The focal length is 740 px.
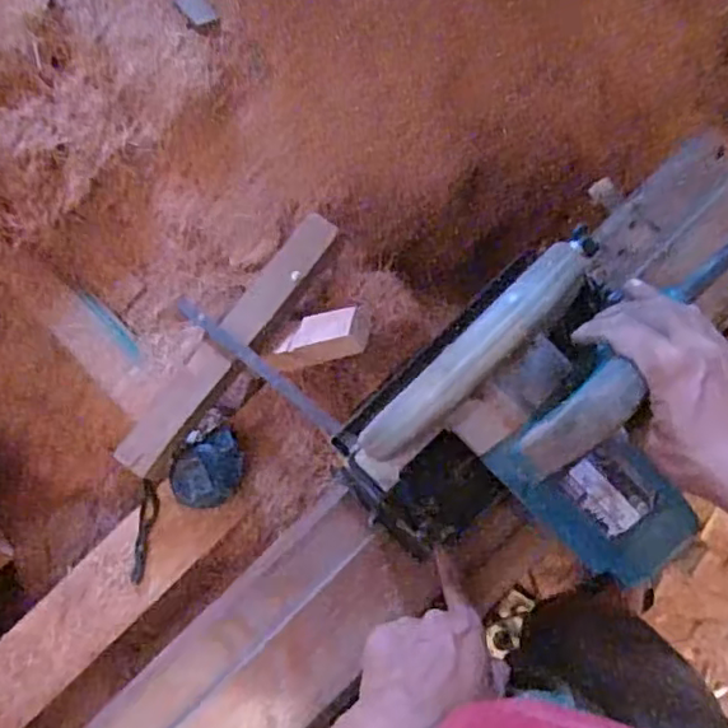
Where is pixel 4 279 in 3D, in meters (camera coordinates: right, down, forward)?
(-0.347, -0.082, 0.716)

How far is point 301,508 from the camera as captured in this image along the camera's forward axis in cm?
69.2

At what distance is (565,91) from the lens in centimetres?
84.1

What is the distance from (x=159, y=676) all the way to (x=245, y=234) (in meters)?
0.414

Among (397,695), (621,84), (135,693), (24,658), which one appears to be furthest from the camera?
(621,84)

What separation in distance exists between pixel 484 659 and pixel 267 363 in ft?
0.989

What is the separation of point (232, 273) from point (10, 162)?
0.727 ft

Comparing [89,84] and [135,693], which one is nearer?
[135,693]

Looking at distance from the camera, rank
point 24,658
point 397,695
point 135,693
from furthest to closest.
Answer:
point 24,658 → point 135,693 → point 397,695

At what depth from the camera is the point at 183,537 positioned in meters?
0.694

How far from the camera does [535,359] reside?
1.698ft

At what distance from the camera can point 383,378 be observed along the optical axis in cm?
67.6

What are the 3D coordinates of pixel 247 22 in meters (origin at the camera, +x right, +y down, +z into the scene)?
(-0.113, -0.332, 0.719)

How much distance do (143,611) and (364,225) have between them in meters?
0.432

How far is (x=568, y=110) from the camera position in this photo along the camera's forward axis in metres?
0.846

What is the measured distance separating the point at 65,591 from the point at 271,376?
287 mm

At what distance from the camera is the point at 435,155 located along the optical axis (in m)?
0.782

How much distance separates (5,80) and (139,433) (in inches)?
13.68

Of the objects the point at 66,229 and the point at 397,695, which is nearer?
the point at 397,695

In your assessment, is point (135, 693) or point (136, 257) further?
point (136, 257)

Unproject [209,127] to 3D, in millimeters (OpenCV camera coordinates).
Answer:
(-150, -229, 720)

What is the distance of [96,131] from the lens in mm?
699

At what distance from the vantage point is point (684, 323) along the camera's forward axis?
464 mm
